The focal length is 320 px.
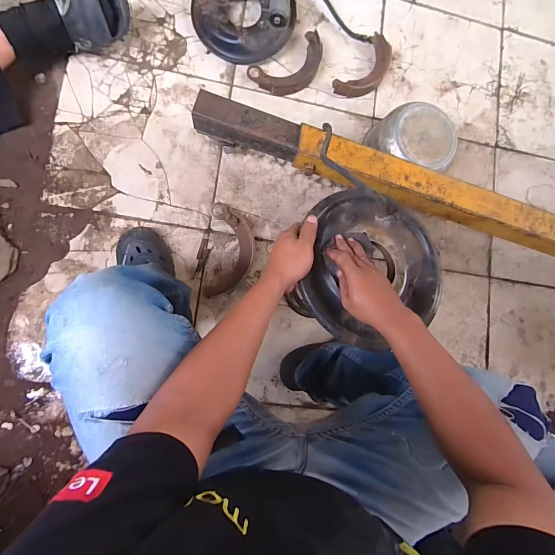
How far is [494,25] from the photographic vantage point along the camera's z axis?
102.0 centimetres

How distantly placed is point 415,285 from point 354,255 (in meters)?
0.153

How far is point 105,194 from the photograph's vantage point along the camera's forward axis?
2.559 ft

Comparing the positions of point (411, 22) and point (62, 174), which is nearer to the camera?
point (62, 174)

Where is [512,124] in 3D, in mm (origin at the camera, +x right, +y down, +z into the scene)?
(725, -473, 987)

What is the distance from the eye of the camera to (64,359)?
0.299 m

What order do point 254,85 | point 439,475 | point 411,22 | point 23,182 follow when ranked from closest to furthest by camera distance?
point 439,475 < point 23,182 < point 254,85 < point 411,22

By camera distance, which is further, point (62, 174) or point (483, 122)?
point (483, 122)

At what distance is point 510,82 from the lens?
1.004 meters

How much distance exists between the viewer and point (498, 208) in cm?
75.0

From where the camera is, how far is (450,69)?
3.172 ft

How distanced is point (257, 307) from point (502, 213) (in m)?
0.675

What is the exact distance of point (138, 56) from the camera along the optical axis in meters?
0.828

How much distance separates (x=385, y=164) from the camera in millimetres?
721

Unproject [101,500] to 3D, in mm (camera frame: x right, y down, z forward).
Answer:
(-118, 149, 214)

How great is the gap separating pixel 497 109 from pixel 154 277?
3.684 feet

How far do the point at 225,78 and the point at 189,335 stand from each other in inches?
29.87

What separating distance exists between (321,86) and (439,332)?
29.62 inches

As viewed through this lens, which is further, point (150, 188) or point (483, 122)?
point (483, 122)

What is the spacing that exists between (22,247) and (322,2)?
102.9 cm

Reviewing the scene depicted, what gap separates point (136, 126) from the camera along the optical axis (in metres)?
0.809

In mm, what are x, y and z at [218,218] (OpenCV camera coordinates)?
(-148, -147, 799)

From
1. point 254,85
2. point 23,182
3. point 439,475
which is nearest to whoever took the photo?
point 439,475
